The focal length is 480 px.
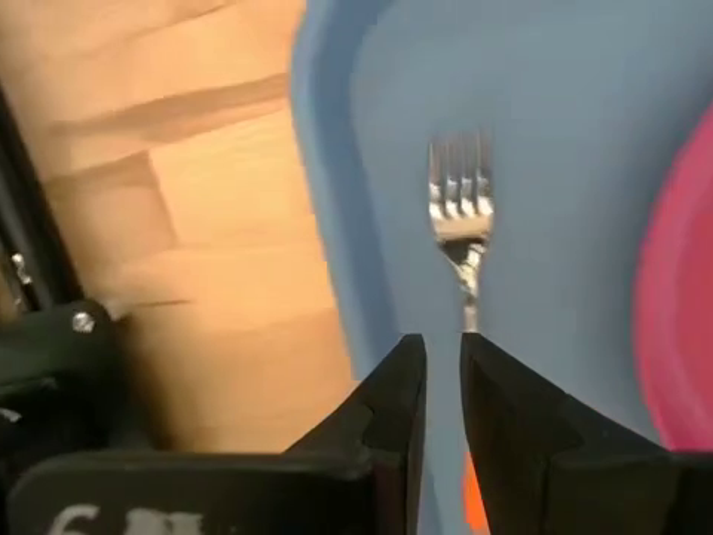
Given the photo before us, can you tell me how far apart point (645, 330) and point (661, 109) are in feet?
0.316

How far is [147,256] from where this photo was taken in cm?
24.7

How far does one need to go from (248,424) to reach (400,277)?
114 mm

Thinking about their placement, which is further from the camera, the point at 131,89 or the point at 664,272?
the point at 131,89

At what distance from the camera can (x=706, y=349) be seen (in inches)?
7.98

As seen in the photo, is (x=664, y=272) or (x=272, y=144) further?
(x=272, y=144)

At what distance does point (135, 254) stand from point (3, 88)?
97mm

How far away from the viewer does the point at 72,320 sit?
23.3cm

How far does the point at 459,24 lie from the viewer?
206 mm

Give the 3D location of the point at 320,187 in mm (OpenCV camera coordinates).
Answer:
(-16, -35, 215)

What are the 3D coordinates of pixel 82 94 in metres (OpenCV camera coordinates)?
(-0.129, -0.082, 0.235)

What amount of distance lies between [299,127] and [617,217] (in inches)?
5.86

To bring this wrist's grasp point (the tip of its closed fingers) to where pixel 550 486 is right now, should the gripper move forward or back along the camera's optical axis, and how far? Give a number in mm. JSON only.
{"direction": "back", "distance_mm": 54}

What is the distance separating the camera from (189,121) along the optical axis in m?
0.231

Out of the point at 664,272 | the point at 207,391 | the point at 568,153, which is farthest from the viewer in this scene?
the point at 207,391

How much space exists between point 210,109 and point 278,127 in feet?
0.109

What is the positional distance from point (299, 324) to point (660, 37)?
0.207 metres

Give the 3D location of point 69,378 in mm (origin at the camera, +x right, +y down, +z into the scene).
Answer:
(-138, 53, 239)

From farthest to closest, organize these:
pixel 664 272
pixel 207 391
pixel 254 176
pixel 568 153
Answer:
1. pixel 207 391
2. pixel 254 176
3. pixel 568 153
4. pixel 664 272

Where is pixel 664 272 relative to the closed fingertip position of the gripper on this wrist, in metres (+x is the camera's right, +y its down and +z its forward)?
(0.107, -0.018, 0.077)

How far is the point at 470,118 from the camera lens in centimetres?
21.2

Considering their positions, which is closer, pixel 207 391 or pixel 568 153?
pixel 568 153

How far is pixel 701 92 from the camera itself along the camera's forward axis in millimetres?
195

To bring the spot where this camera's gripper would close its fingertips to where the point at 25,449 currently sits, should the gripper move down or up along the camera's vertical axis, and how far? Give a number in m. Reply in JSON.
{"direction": "down", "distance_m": 0.055}

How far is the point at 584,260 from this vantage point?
21.5 cm

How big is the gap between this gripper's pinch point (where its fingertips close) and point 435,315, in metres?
0.124

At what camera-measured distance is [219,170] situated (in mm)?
233
